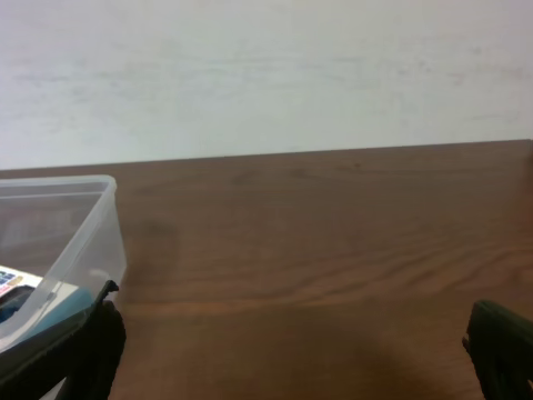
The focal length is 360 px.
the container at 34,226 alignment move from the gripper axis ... left: 26 centimeters; down: 10 centimeters
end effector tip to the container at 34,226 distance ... 37 centimeters
